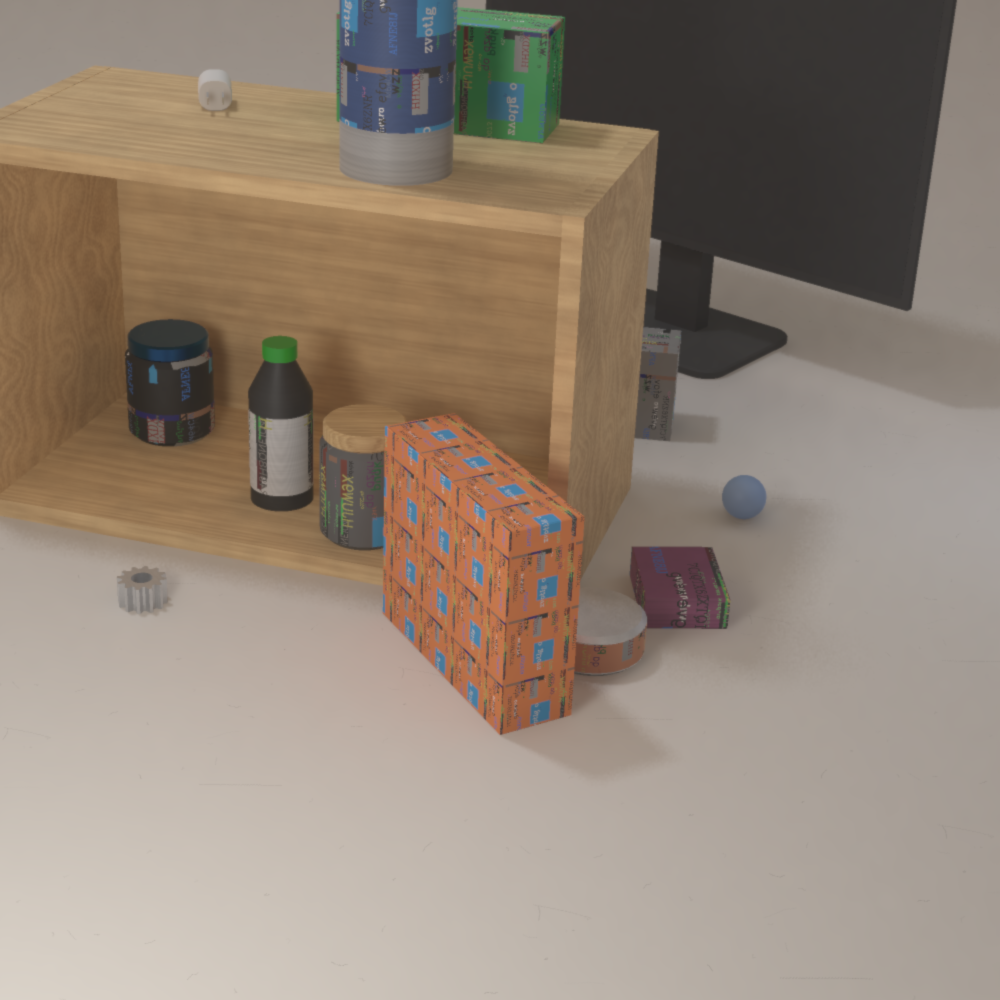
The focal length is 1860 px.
(1) What's the distance between the jar at (354, 475) and the ball at (744, 497)?
A. 67 centimetres B. 36 centimetres
Solution: B
(2) 61 centimetres: is the jar at (354, 475) farther than that from the camera?
A. No B. Yes
Solution: B
(3) Which is more close to camera, the ball at (744, 497) or the monitor at (766, 143)?
A. the monitor B. the ball
Solution: B
(4) What is the depth value of point (721, 489)?
A. 173 centimetres B. 88 centimetres
Solution: A
(5) Of point (522, 651) and point (951, 113), which is a longer way from the camera?
A. point (951, 113) B. point (522, 651)
Solution: A
(6) Which one's nearer, point (842, 34) or point (677, 588)?
A. point (842, 34) B. point (677, 588)
Solution: B
(7) From where the camera is, is point (842, 336) the more distant one compared to point (515, 132)?
A. No B. Yes
Solution: B
